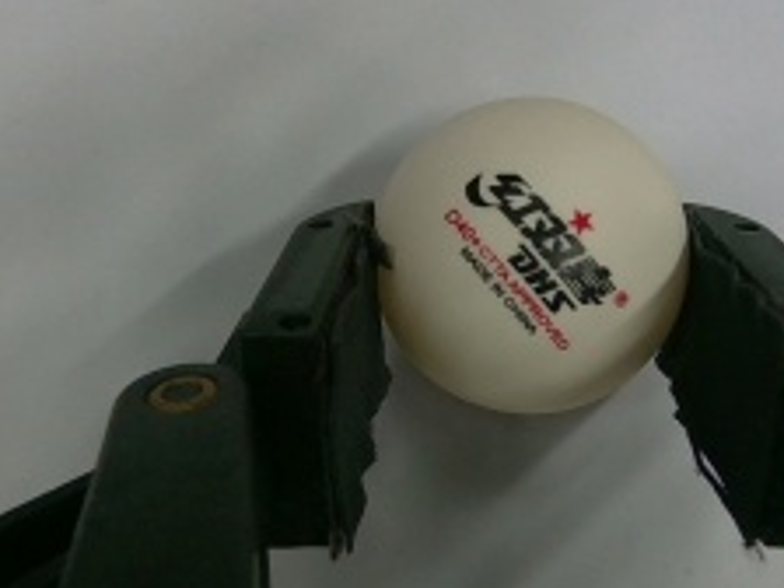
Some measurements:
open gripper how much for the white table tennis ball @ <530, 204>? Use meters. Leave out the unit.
0.030
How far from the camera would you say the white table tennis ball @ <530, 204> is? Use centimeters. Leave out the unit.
7.2
